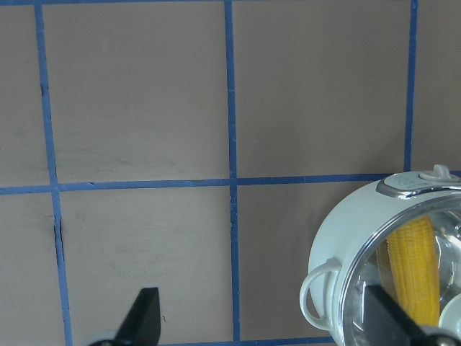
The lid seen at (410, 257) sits 0.291 metres from the gripper's fingertips.
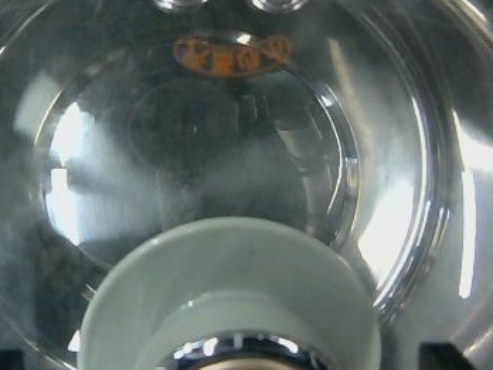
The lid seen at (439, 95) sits 0.122 metres from the gripper's fingertips.
